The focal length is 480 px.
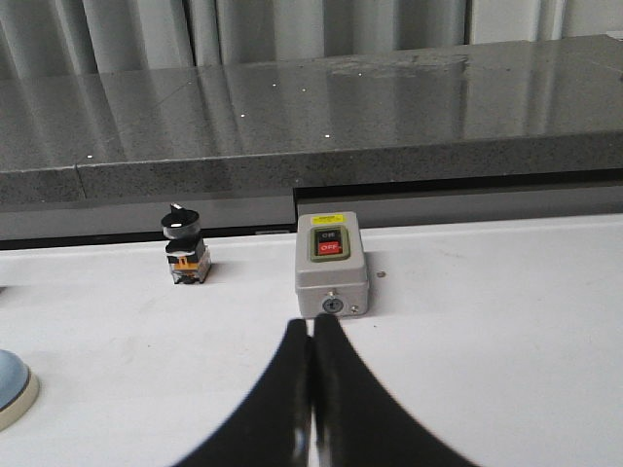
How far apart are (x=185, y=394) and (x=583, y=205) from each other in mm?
444

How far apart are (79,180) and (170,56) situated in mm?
650

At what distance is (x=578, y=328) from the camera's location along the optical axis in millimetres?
367

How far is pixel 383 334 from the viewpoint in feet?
1.243

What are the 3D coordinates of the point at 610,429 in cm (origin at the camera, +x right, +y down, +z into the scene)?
(18.0, 12.4, 28.7)

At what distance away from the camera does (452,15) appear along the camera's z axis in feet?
3.381

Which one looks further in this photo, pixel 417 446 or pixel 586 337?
pixel 586 337

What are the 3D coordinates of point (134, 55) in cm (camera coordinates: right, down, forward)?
(-40.0, -38.3, 111.2)

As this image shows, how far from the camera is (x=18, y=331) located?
421mm

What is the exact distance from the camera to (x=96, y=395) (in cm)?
34.8

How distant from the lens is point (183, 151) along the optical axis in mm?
520

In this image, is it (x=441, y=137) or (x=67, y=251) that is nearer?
(x=441, y=137)

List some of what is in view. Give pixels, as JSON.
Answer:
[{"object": "bell", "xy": [13, 384]}]

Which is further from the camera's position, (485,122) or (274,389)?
(485,122)

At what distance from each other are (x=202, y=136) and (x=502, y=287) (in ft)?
1.190

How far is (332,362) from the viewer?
9.0cm

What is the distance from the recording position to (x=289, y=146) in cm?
50.9

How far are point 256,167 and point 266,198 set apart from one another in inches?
1.68
